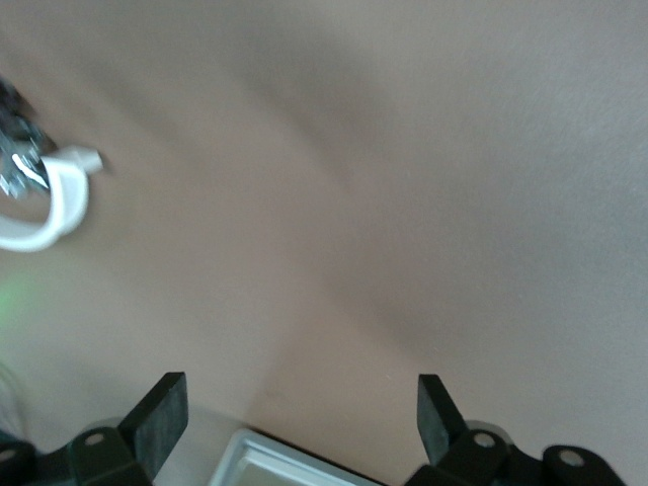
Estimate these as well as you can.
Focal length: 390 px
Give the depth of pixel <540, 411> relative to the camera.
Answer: ~32.9 cm
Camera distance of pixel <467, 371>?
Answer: ~32.1 cm
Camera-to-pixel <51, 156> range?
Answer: ~28.4 cm
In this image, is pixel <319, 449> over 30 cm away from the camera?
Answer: yes
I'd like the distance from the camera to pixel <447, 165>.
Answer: ~22.9 cm
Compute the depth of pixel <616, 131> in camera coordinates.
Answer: ~20.0 cm
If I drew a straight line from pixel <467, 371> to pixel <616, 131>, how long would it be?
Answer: ~20.5 cm
